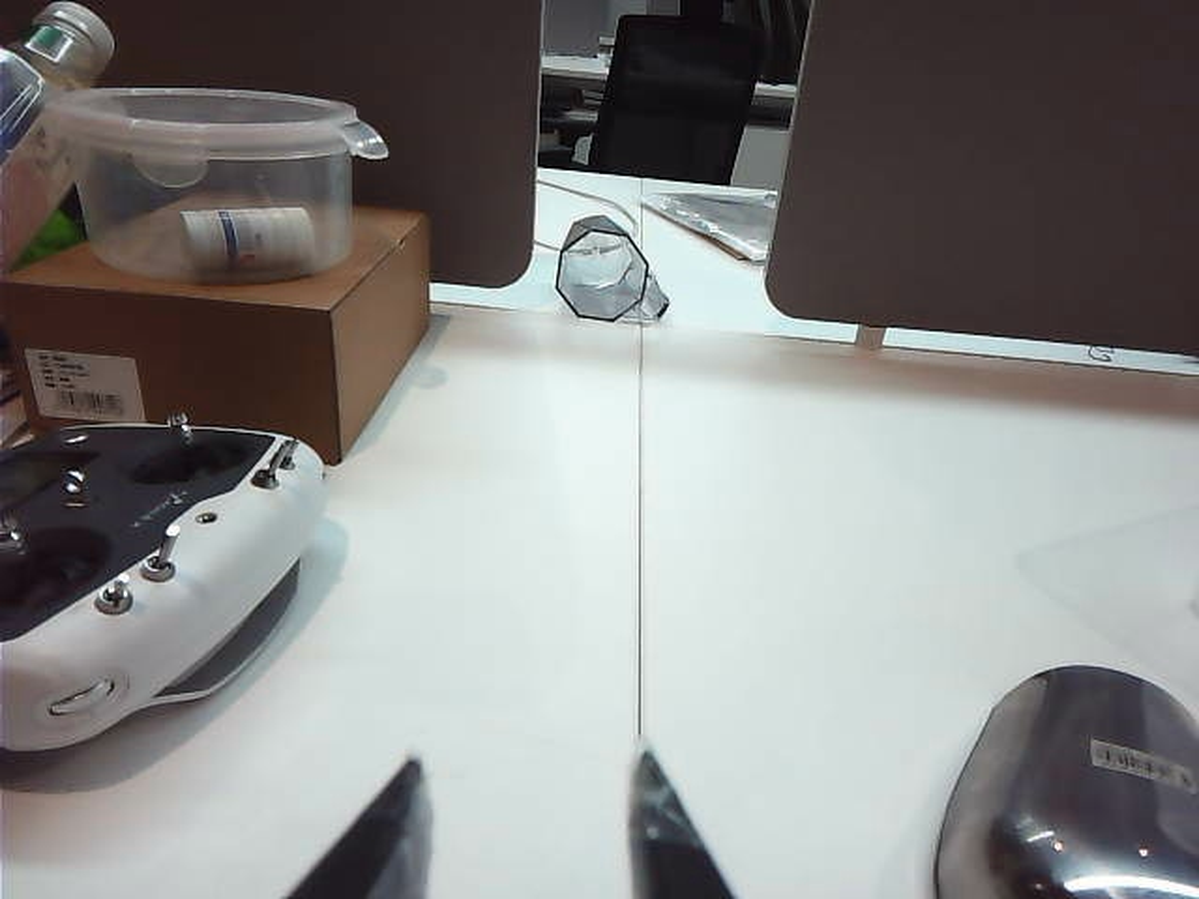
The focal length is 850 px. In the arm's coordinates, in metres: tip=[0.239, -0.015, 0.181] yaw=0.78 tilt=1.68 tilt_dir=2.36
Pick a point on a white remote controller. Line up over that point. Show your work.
White remote controller: at (132, 564)
Spot straight below the gripper: below the image
Offset right in the image ≈ -0.149 m
Offset up in the image ≈ 0.183 m
Image right, in the arm's axes = (cos(yaw), sin(yaw)) = (cos(0.78), sin(0.78)) = (0.711, 0.703)
Image up, in the arm's axes = (-sin(yaw), cos(yaw)) = (-0.703, 0.711)
Move = offset right × image right + offset up × image up = -0.149 × (0.711, 0.703) + 0.183 × (-0.703, 0.711) = (-0.235, 0.025) m
Goal = tip + move = (0.239, -0.015) + (-0.235, 0.025) = (0.004, 0.010) m
Length of the move = √((-0.235)² + 0.025²) = 0.236 m
Already lined up (within 0.02 m)? 0.236 ≥ 0.02, so no
